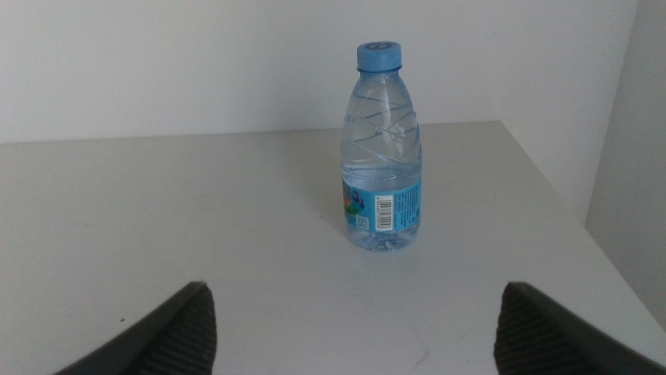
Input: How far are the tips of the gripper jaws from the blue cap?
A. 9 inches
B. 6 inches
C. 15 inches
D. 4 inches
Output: A
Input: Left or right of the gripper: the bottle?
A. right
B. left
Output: A
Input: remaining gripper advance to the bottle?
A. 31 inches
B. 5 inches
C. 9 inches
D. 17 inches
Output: C
